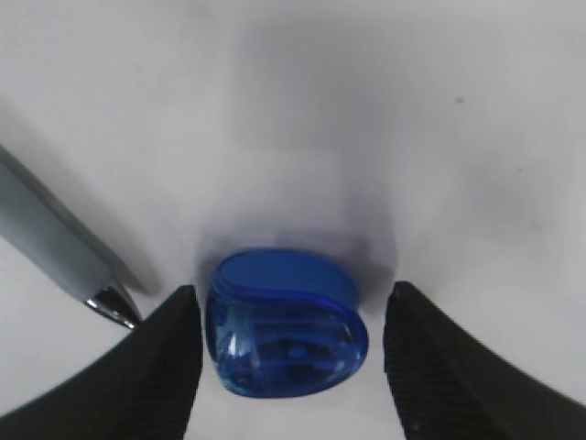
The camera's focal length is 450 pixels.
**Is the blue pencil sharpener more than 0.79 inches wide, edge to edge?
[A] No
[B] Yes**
B

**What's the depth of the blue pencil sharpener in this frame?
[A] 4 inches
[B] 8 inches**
A

